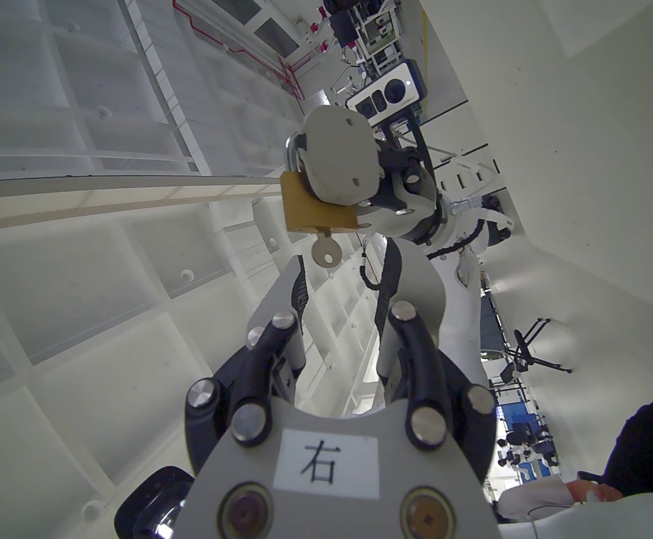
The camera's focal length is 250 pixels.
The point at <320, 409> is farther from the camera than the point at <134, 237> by 3.8 feet.
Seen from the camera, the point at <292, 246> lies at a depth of 15.8 feet.
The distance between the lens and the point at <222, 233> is 12.2 feet.
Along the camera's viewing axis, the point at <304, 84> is 21.4 feet out.
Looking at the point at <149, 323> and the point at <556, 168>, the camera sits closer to the point at <556, 168>.
